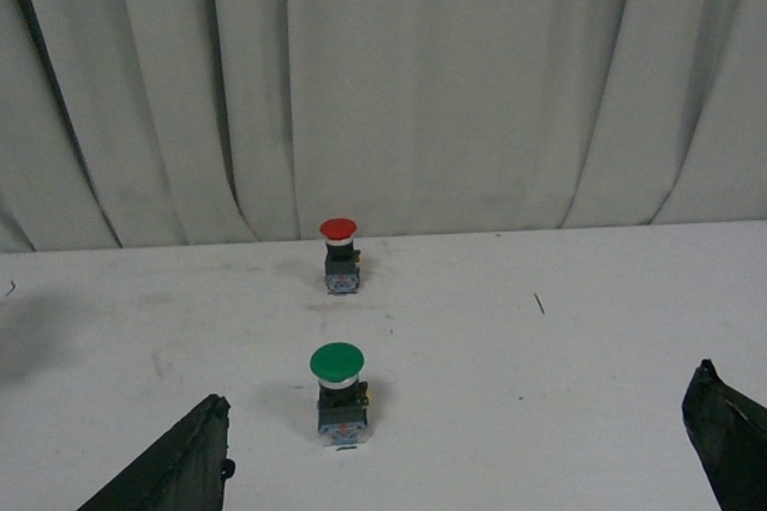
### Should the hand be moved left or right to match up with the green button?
Left

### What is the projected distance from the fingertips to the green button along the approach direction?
9.1 inches

